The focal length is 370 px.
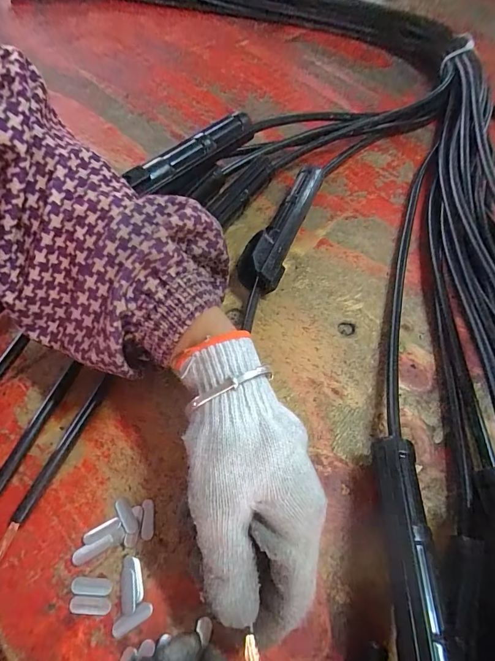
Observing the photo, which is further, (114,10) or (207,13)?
(114,10)

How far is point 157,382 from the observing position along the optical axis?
0.286m

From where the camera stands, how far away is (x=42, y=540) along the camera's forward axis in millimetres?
226

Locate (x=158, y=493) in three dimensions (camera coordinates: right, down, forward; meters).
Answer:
(-0.057, 0.106, 0.242)

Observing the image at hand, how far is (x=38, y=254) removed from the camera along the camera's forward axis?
0.694 ft

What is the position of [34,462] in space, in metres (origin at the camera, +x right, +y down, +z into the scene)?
(-0.142, 0.088, 0.249)

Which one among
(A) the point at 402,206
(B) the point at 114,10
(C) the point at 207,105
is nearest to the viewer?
(A) the point at 402,206

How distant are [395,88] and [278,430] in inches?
22.30

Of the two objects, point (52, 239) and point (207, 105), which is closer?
point (52, 239)

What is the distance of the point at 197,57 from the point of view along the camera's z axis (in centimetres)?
52.9

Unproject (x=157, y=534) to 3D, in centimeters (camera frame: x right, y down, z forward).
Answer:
(-5.6, 12.6, 23.2)

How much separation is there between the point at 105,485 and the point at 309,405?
0.151 m

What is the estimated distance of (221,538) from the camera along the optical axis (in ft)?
0.583

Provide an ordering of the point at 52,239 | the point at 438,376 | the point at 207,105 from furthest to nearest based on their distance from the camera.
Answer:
the point at 207,105, the point at 438,376, the point at 52,239

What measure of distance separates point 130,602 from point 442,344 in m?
0.291

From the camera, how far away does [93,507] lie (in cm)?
23.7

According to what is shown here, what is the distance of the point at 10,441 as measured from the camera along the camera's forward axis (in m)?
0.253

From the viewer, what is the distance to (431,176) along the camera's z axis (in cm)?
42.6

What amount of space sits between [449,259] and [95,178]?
0.322 m

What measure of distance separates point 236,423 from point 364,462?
0.127 m

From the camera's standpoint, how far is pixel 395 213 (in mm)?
393

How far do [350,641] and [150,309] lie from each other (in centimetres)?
21.8

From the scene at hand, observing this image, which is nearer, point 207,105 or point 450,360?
point 450,360
